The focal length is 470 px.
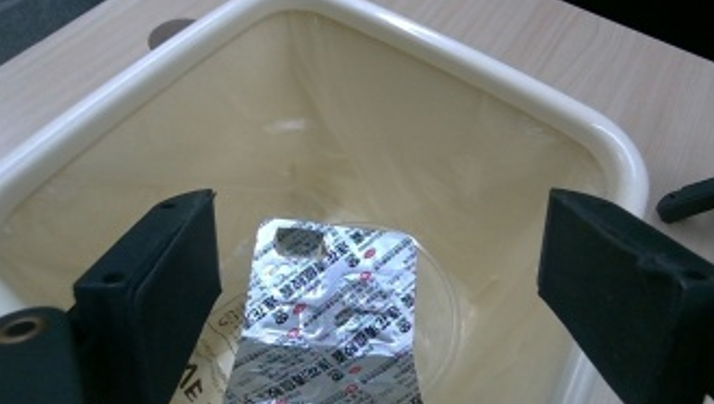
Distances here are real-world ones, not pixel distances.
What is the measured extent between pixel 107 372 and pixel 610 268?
80 millimetres

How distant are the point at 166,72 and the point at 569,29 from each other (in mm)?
379

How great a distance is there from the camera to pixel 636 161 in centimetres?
14.8

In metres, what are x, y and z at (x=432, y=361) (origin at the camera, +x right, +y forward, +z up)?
(0.040, 0.250, -0.083)

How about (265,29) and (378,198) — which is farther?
(378,198)

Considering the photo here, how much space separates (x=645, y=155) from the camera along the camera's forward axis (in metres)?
0.347

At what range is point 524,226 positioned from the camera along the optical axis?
0.673ft

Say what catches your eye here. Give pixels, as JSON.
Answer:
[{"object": "bin", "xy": [450, 40]}, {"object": "silver foil blister pack", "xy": [335, 342]}]

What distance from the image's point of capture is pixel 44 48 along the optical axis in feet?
1.162

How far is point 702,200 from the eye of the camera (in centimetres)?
29.3

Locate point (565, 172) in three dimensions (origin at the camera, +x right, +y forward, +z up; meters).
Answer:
(0.076, 0.173, 0.011)

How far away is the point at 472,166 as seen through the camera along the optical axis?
20.3 cm

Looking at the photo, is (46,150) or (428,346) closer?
(46,150)

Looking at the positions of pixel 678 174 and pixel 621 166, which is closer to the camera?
pixel 621 166

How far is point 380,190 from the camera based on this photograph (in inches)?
9.91

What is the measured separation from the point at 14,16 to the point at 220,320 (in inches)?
57.77

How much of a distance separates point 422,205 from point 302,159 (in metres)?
0.068

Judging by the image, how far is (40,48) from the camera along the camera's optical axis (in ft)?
1.160
